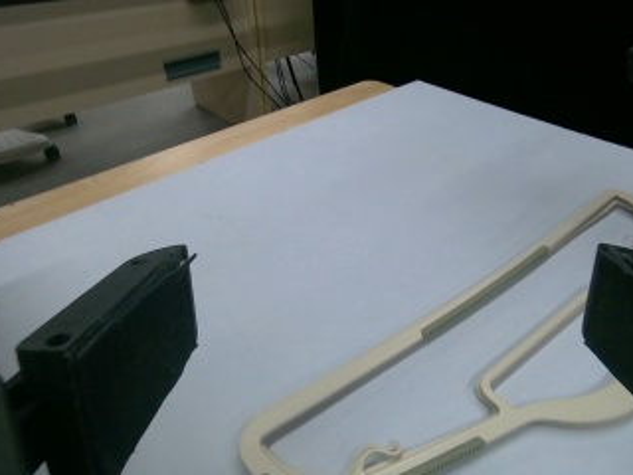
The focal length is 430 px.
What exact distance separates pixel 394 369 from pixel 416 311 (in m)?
0.054

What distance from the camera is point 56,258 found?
0.371m

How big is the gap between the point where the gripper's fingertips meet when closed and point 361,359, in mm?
182

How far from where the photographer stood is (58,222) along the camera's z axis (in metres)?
0.410

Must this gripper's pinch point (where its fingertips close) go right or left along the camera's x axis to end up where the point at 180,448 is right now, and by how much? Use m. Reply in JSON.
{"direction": "left", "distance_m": 0.092}

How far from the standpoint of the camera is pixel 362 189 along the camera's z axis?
44.3 centimetres

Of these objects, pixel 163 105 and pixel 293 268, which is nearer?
pixel 293 268

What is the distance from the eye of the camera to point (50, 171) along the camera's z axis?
169.3cm

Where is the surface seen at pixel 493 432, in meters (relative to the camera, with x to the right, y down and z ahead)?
(0.100, 0.110, 0.235)

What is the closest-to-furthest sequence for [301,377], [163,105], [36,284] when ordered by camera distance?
[301,377] < [36,284] < [163,105]

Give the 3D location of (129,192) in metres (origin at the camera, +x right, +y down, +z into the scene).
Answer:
(-0.187, -0.045, 0.444)

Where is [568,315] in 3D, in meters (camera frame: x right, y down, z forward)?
(0.185, 0.057, 0.302)

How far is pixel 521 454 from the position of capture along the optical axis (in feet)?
0.749

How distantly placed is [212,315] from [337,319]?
9.0cm

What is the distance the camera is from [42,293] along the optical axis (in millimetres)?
339

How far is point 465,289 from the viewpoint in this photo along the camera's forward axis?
32.7 centimetres

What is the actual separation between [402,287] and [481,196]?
6.33 inches

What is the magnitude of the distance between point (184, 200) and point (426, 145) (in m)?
0.286

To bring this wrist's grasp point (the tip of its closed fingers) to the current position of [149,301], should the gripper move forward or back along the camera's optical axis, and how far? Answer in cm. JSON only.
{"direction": "back", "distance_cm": 3.6}

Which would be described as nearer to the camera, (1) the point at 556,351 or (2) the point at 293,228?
(1) the point at 556,351

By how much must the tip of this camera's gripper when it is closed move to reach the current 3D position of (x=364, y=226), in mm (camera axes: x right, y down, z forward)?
(28, -17, 281)

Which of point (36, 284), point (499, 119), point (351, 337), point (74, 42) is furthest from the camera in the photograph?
point (74, 42)

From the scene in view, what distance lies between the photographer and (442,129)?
1.792 feet

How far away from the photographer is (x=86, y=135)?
6.327 feet

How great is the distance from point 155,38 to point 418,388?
1.476 m

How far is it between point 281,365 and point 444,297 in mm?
132

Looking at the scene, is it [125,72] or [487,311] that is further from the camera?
[125,72]
